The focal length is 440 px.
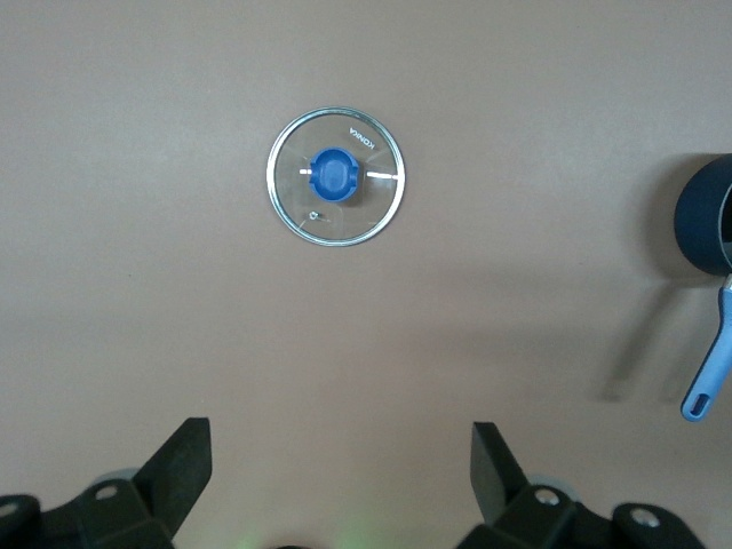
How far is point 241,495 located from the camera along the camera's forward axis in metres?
0.632

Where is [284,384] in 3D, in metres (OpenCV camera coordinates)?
(-0.117, 0.144, 0.606)

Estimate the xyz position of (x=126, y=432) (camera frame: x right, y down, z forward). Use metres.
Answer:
(-0.340, 0.215, 0.615)

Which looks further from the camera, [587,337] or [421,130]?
[587,337]

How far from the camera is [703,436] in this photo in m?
0.622

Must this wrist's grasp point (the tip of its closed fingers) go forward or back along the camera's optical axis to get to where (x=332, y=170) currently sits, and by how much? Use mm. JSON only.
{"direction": "forward", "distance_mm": 343}

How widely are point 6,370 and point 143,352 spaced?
190 mm

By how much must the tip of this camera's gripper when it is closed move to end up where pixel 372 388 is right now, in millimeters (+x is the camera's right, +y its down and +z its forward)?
(14, 87, 443)

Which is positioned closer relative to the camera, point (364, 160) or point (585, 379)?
point (364, 160)

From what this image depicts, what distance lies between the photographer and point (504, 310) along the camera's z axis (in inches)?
23.30

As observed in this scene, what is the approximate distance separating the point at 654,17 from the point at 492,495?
64.0 cm

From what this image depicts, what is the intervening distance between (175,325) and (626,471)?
2.181 feet

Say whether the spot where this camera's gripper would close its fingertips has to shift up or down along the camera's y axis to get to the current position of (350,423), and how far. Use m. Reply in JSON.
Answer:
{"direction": "down", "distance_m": 0.138}

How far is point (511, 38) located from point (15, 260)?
2.273 feet

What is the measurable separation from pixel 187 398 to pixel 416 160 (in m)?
0.445

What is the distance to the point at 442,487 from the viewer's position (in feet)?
2.074

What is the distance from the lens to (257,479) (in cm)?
62.8

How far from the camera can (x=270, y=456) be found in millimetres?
623

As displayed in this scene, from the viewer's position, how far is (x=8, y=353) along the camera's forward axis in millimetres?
595

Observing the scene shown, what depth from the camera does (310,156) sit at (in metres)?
0.556

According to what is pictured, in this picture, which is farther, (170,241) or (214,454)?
(214,454)

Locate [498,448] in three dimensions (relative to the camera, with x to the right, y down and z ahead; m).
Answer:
(0.038, 0.050, 0.130)

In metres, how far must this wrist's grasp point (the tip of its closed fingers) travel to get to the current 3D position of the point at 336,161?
0.394

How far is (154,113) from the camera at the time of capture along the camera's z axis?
0.547m

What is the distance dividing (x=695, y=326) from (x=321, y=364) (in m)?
0.511
